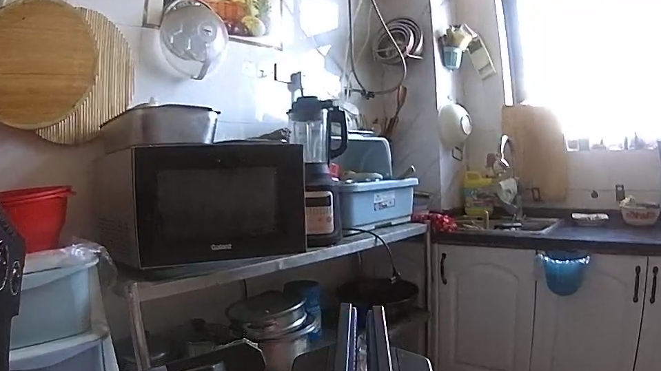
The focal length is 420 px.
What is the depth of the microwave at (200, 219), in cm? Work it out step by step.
Physical size ≈ 25.1 cm
Endpoints: (197, 144), (202, 262)
Apparent size = √((202 - 197)² + (262 - 144)²) = 118 px
Distance = focal length · physical size / apparent size = 420 · 25.1 / 118 = 89.3 cm
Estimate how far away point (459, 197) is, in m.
2.074
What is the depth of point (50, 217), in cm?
68.8
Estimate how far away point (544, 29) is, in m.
1.897
